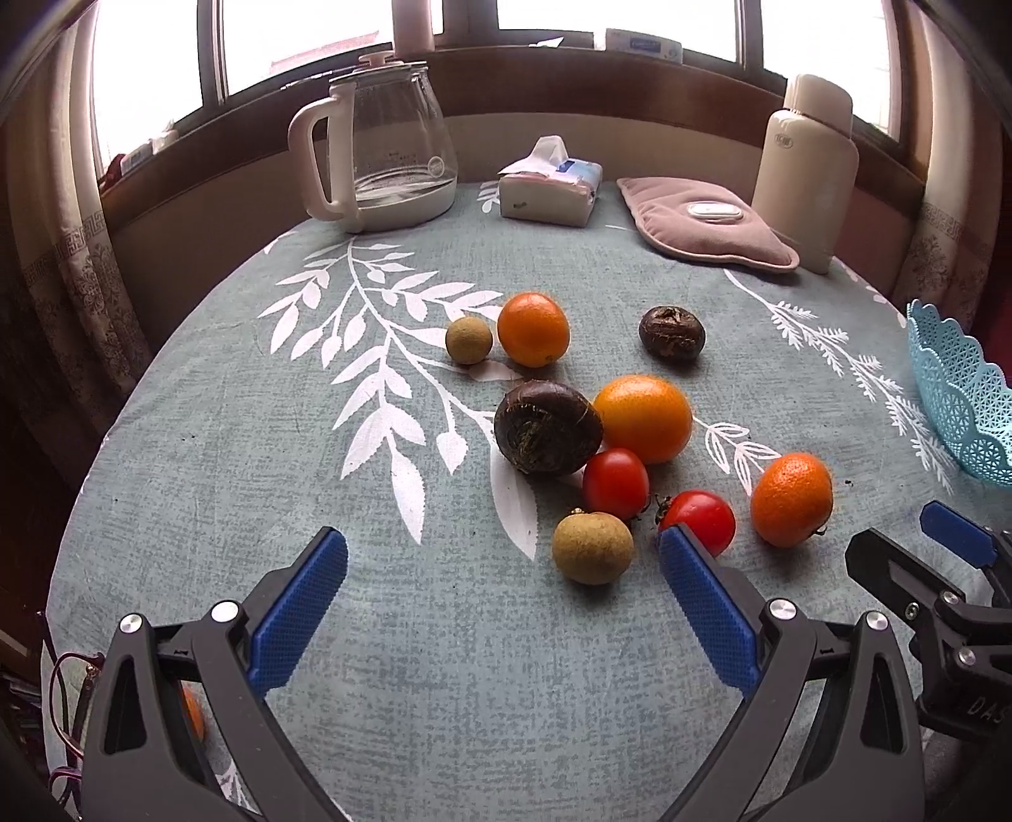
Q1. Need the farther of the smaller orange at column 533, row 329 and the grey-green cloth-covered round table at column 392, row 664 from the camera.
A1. the smaller orange

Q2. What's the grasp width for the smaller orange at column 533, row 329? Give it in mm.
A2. ~37 millimeters

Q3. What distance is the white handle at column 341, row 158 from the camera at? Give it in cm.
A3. ~30.5 centimeters

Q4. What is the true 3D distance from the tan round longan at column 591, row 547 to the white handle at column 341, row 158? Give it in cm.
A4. ~40.6 centimeters

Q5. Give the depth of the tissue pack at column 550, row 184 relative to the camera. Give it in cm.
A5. ~32.7 centimeters

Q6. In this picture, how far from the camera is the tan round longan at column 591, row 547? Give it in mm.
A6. ~115 millimeters

